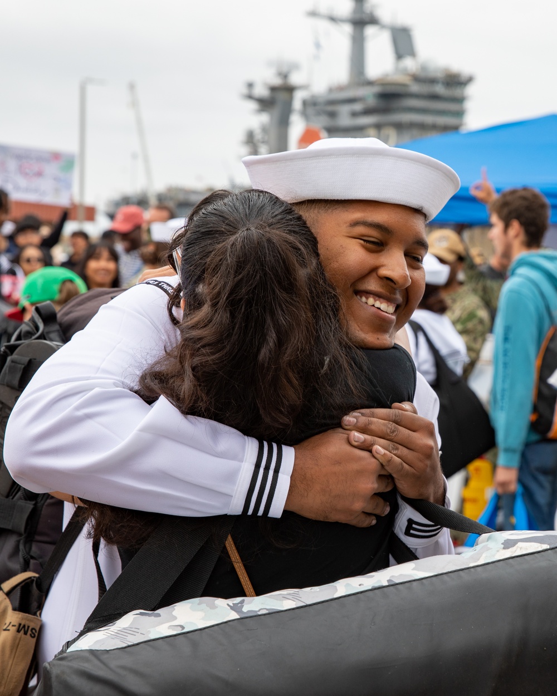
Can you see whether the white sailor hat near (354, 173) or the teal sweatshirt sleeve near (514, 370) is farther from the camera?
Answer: teal sweatshirt sleeve
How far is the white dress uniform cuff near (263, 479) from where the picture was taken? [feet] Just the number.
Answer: 5.0
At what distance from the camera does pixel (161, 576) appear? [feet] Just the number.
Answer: 4.9
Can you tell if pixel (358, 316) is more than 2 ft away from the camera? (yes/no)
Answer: Yes.
